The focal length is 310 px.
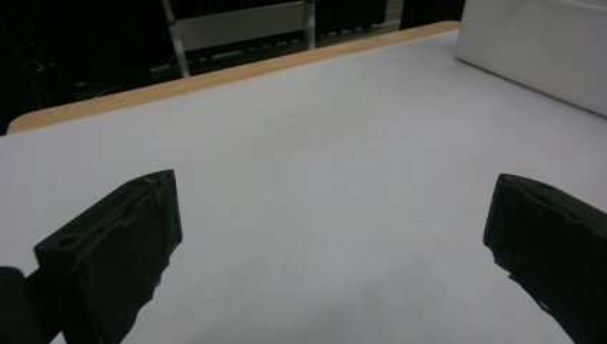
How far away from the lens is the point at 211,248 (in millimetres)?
208

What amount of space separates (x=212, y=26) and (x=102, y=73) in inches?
25.08

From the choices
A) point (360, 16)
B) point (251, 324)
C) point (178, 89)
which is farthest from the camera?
point (360, 16)

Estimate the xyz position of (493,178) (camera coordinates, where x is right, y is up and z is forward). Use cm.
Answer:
(15.7, -0.5, 25.6)

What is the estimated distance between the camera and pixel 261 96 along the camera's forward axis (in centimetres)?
37.0

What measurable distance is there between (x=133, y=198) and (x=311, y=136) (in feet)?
0.791

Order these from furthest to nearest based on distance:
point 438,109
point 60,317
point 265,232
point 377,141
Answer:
point 438,109
point 377,141
point 265,232
point 60,317

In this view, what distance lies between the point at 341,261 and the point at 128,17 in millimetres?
1580

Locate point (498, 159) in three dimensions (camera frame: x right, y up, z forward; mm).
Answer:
(173, 11, 274)

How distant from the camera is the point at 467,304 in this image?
0.176 meters

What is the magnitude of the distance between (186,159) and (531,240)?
0.262 meters

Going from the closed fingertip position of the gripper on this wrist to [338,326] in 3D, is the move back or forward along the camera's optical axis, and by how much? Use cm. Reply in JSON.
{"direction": "forward", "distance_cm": 5.4}

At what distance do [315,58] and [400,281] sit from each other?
0.423 meters

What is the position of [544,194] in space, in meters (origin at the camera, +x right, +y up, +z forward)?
(0.058, -0.005, 0.075)

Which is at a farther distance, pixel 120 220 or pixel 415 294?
pixel 415 294

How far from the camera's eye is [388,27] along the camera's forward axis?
2.648 m

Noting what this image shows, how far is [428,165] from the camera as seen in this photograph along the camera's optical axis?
0.269 meters

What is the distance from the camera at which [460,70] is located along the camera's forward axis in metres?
0.419

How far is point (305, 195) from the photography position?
0.243 metres

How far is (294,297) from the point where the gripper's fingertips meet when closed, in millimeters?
95

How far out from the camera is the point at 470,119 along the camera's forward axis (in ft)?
1.066

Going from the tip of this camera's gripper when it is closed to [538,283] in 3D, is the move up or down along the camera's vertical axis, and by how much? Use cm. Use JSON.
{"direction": "down", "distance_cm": 1.9}

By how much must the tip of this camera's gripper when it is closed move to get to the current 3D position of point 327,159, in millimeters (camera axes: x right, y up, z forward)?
(11, 19, 164)

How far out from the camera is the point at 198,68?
6.635ft

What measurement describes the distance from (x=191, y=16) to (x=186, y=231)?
5.958 feet

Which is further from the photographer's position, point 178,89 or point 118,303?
point 178,89
